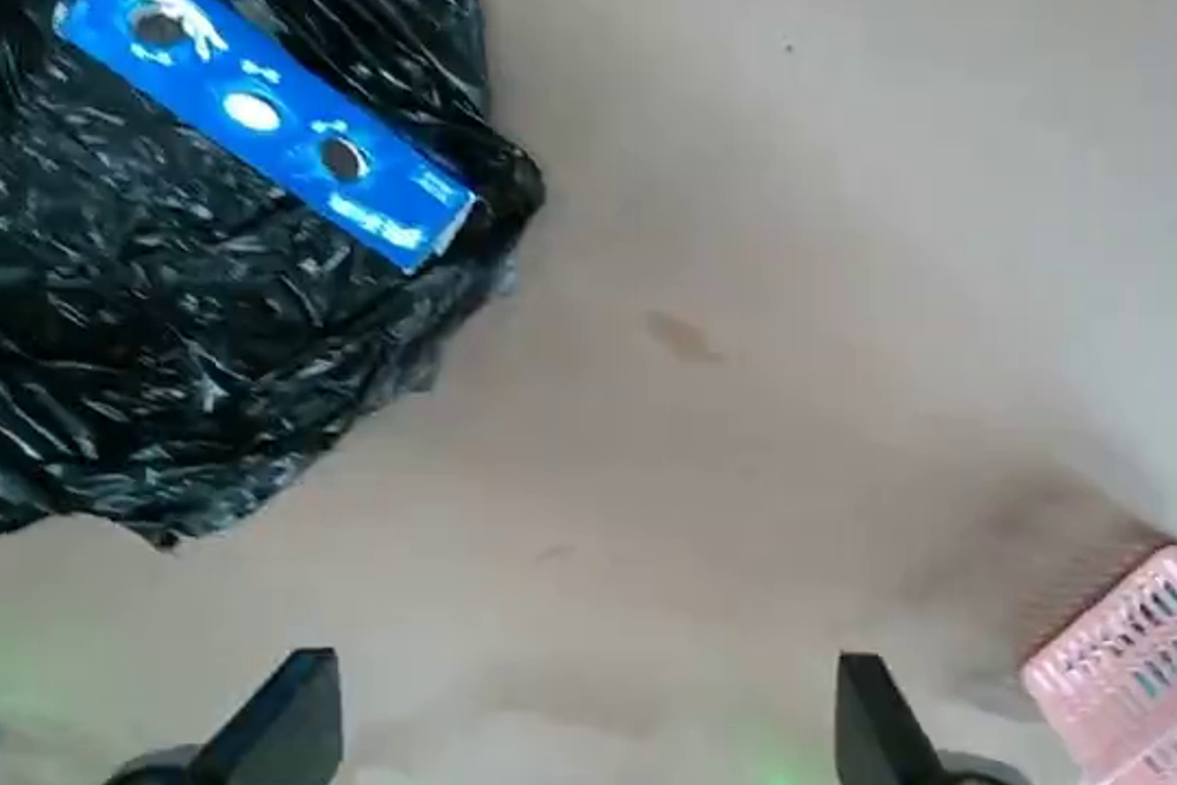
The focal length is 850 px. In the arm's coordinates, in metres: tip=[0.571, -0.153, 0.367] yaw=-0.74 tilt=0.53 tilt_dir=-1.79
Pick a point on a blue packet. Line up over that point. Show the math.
Blue packet: pixel (134, 7)
Spot straight below the gripper: (446, 147)
Offset right in the picture: about -0.116 m
Offset up in the picture: about 0.073 m
Picture right, in the arm's axes = (cos(yaw), sin(yaw)) = (cos(-0.74), sin(-0.74)) = (0.738, -0.674)
Picture up, in the arm's axes = (-sin(yaw), cos(yaw)) = (0.674, 0.738)
Move = offset right * picture right + offset up * picture up = -0.116 * (0.738, -0.674) + 0.073 * (0.674, 0.738) = (-0.036, 0.132) m
New position = tip + move = (0.571, -0.153) + (-0.036, 0.132) = (0.535, -0.021) m
Length of the move = sqrt((-0.036)^2 + 0.132^2) = 0.137 m
Already lined up (within 0.02 m)? 0.137 >= 0.02, so no
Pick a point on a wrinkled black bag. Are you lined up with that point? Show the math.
Wrinkled black bag: pixel (162, 334)
Spot straight below the gripper: (446, 147)
Offset right in the picture: about -0.167 m
Offset up in the picture: about -0.101 m
Picture right, in the arm's axes = (cos(yaw), sin(yaw)) = (cos(-0.74), sin(-0.74)) = (0.738, -0.674)
Picture up, in the arm's axes = (-sin(yaw), cos(yaw)) = (0.674, 0.738)
Move = offset right * picture right + offset up * picture up = -0.167 * (0.738, -0.674) + (-0.101) * (0.674, 0.738) = (-0.191, 0.038) m
New position = tip + move = (0.571, -0.153) + (-0.191, 0.038) = (0.380, -0.115) m
Length of the move = sqrt((-0.191)^2 + 0.038^2) = 0.195 m
Lined up (within 0.02 m)? 0.195 >= 0.02, so no
